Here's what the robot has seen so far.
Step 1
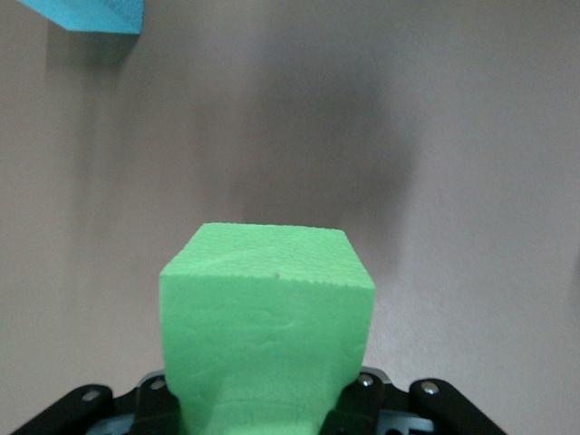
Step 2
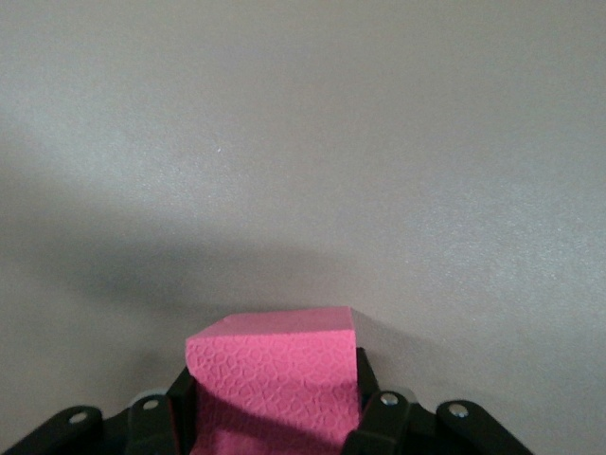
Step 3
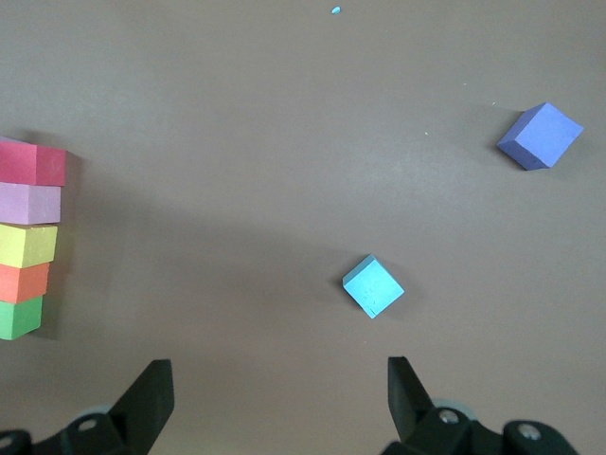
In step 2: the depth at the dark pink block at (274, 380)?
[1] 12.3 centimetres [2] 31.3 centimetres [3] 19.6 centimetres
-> 1
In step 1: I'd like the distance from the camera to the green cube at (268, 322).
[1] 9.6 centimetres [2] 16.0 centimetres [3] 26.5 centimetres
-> 1
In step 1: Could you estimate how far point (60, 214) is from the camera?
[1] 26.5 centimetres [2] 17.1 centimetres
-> 1
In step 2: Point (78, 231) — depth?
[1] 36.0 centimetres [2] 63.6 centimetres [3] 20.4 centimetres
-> 3
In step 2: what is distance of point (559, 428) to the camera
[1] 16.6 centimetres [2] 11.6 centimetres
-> 1
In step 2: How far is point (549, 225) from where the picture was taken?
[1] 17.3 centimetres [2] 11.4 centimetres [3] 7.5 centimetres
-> 1
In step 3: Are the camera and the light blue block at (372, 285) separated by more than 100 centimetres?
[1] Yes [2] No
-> 2
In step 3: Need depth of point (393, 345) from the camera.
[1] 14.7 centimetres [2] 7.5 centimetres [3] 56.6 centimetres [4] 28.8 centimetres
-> 3
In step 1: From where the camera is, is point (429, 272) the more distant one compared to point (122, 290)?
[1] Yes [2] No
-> 2
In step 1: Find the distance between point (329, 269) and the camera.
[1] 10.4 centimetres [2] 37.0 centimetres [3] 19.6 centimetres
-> 1
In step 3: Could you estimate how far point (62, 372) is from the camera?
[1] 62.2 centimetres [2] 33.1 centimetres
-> 1
